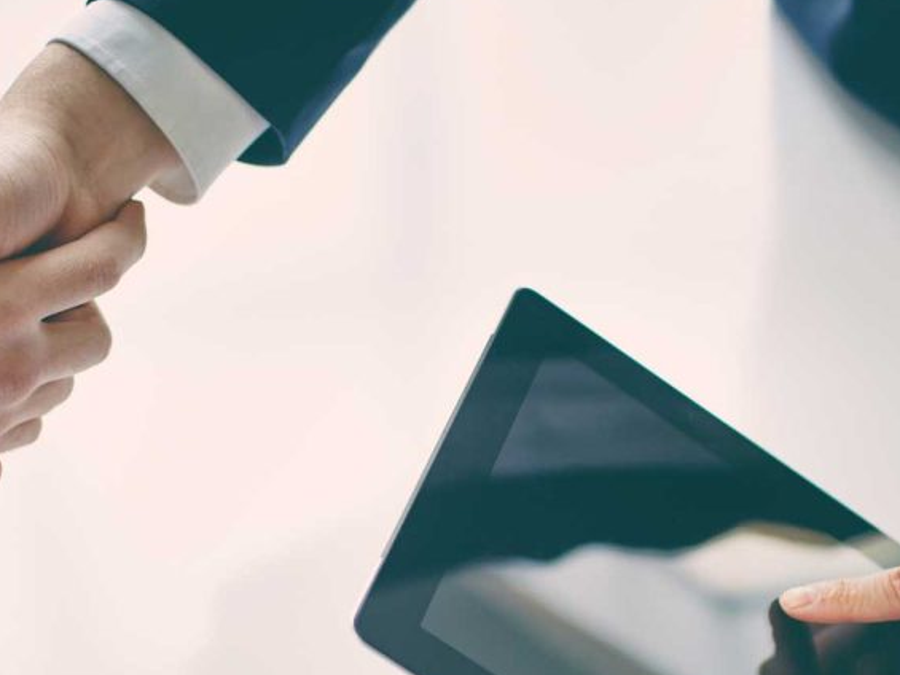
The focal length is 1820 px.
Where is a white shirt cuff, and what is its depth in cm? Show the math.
Pixel: (169, 93)
Opposite edges: (90, 3), (230, 161)
Span in pixels = √((230 - 90)² + (161 - 3)²) = 211 px
Real span ≈ 9.3 cm
Depth = focal length × real span / span in pixels = 1820 × 9.3 / 211 = 80.2 cm
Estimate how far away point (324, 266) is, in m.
0.923
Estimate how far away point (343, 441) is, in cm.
86.3
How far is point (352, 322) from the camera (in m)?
0.901
